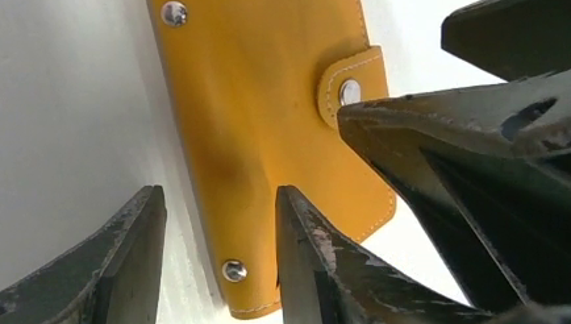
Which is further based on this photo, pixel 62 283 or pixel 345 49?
pixel 345 49

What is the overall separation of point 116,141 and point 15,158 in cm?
2.6

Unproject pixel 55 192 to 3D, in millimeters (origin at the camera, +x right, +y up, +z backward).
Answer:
(-55, -7, -131)

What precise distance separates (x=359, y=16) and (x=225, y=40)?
0.193 feet

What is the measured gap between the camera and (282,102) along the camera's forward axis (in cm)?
16.6

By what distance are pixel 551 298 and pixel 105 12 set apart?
0.375 feet

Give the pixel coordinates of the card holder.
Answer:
(263, 112)

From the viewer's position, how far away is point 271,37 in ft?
0.53

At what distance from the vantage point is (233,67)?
153 millimetres

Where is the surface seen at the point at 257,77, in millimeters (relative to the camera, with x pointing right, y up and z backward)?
(-8, 24, -158)

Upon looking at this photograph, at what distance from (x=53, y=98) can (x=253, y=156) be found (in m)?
0.06

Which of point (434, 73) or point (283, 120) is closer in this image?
point (283, 120)

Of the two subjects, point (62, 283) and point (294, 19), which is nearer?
point (62, 283)

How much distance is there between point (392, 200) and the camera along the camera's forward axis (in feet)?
0.70

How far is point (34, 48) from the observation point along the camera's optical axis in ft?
0.41

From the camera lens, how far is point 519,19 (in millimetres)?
143

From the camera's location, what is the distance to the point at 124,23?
0.14 metres

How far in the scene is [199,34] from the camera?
0.15m
